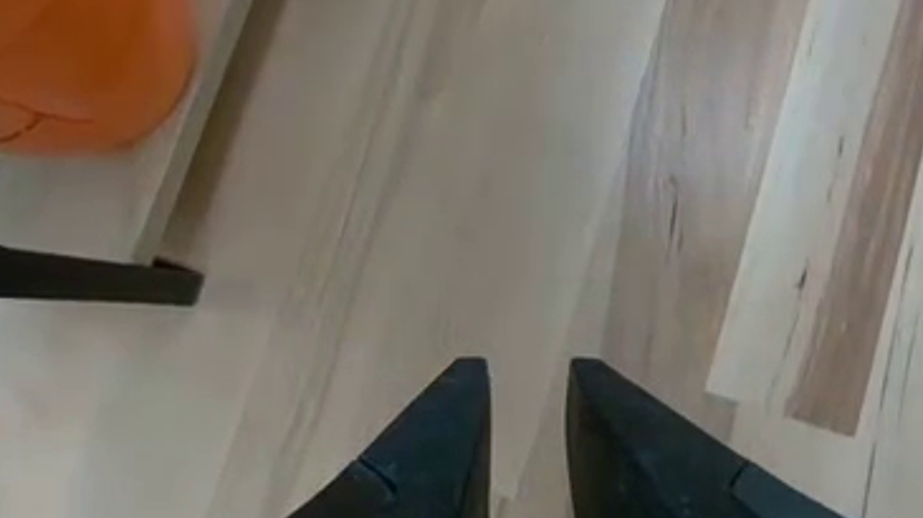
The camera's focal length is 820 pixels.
Is a small leftward camera yaw a good way to centre the wooden strip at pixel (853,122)?
Answer:
no
To centre the wooden strip in the photo, should the wooden strip be slid right or left, as seen from the camera?
Answer:
left
